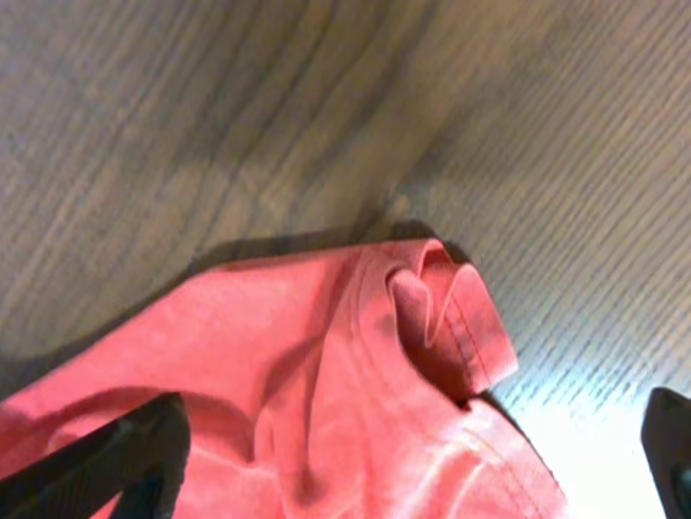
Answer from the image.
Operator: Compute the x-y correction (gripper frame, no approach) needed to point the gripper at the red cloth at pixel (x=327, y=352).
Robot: Left: 0.032 m, then down: 0.035 m.
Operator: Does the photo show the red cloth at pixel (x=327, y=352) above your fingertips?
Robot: Yes.
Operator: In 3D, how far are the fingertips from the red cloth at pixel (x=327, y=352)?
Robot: Approximately 0.088 m.
